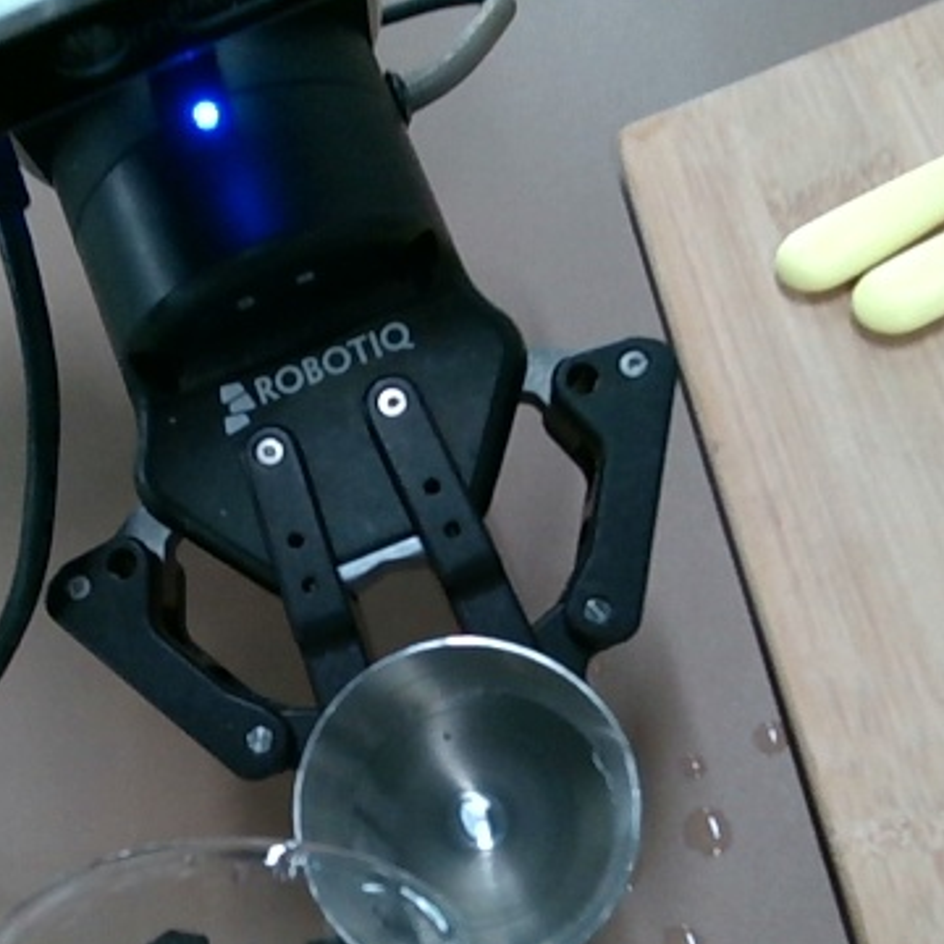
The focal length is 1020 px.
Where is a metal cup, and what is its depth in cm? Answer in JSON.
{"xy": [468, 764], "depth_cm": 17.6}
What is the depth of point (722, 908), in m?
0.255
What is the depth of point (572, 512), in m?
0.311
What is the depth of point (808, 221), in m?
0.293
